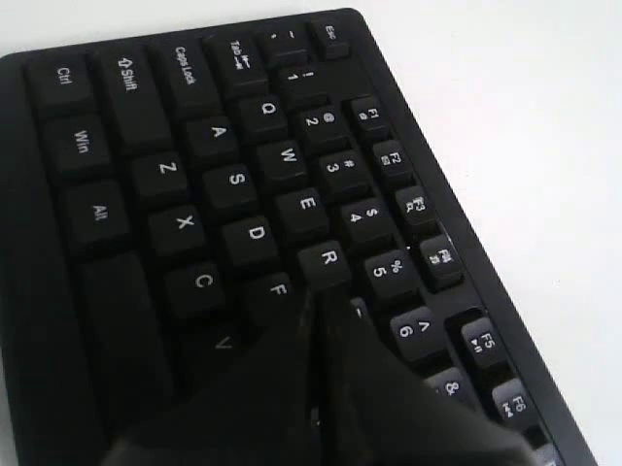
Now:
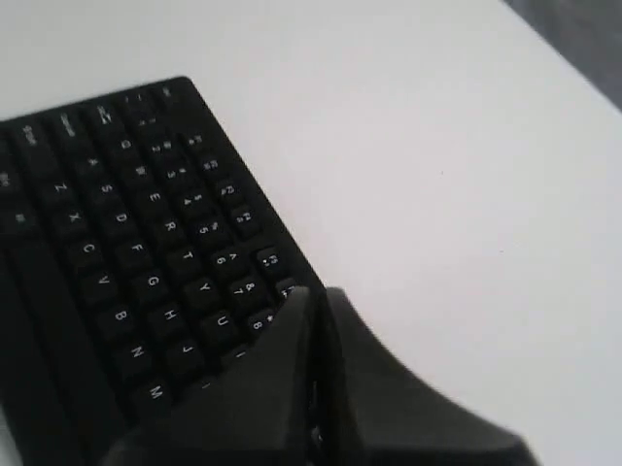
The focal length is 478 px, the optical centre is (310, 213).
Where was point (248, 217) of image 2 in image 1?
[446, 258]
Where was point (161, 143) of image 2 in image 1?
[320, 113]
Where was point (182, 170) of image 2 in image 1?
[349, 163]
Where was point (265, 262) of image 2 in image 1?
[475, 344]
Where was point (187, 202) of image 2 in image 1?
[355, 219]
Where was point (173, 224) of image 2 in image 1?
[334, 256]
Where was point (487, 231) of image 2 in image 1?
out of view
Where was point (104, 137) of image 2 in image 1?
[237, 92]
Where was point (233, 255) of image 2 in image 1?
[425, 325]
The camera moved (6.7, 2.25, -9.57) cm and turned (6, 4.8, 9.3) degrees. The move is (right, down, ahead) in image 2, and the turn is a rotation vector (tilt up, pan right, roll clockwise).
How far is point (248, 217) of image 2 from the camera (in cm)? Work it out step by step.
In image 1: (446, 258)
Lens distortion: small
Without the rotation = (446, 258) rotated by (-6, -4.8, -9.3) degrees = (415, 288)
Shift in x = 415 - 248 = 167 px
Pixels from centre = 415 - 310 = 105 px
Depth = (focal length × move right - pixels from centre × move ahead) / shift = (478 × 6.7 - 105 × (-9.57)) / 167 = (3202.6 - (-1004.85)) / 167 = 4207.45 / 167 = 25.2 cm
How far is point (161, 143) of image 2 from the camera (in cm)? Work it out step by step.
In image 1: (320, 113)
Lens distortion: small
Without the rotation = (320, 113) rotated by (-6, -4.8, -9.3) degrees = (268, 167)
Shift in x = 268 - 161 = 107 px
Pixels from centre = 268 - 310 = -42 px
Depth = (focal length × move right - pixels from centre × move ahead) / shift = (478 × 6.7 - (-42) × (-9.57)) / 107 = (3202.6 - 401.94) / 107 = 2800.66 / 107 = 26.2 cm
